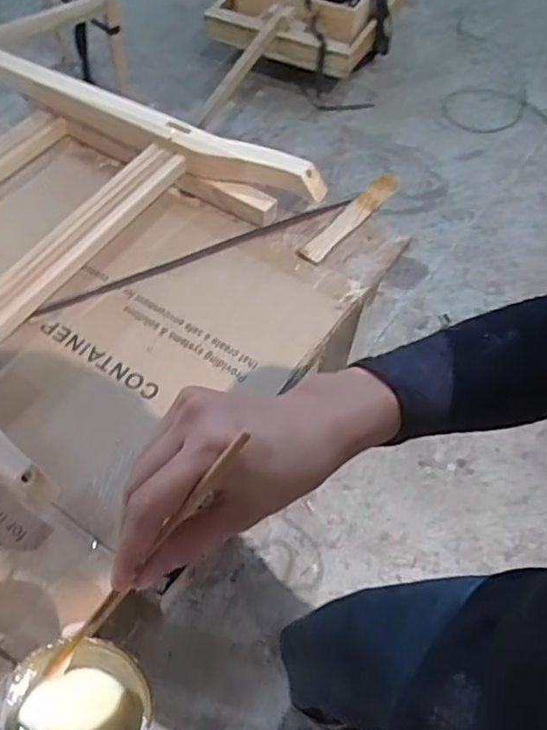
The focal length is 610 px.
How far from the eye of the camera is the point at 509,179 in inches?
85.22

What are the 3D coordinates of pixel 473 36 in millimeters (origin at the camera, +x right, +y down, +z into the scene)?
(735, -1245, 2602)

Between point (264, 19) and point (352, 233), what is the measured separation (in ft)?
5.72

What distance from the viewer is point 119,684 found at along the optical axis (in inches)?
13.13

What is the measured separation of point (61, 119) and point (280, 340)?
52.9 cm

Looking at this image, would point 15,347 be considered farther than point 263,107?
No

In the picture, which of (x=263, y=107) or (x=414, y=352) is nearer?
(x=414, y=352)

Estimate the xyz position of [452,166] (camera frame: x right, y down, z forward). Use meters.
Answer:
(0.562, -0.638, 2.177)

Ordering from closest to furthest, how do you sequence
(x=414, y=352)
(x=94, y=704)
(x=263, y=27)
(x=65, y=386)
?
1. (x=94, y=704)
2. (x=414, y=352)
3. (x=65, y=386)
4. (x=263, y=27)

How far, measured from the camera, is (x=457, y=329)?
0.41m

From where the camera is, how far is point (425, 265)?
1.91 m

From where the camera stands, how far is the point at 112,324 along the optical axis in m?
0.76

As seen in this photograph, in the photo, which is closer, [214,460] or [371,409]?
[214,460]

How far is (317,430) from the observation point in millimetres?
327

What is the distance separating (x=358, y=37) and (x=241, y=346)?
183.2cm

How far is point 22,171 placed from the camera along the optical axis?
936mm

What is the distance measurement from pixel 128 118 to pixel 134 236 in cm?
17.5

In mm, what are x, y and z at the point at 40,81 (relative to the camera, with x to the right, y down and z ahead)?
(-359, -426, 922)

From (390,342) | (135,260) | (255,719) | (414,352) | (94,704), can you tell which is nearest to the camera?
(94,704)

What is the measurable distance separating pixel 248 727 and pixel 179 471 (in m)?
1.14

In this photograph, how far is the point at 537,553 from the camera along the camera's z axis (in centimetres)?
144.5

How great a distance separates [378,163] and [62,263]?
1626mm

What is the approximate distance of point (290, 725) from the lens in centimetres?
125.0
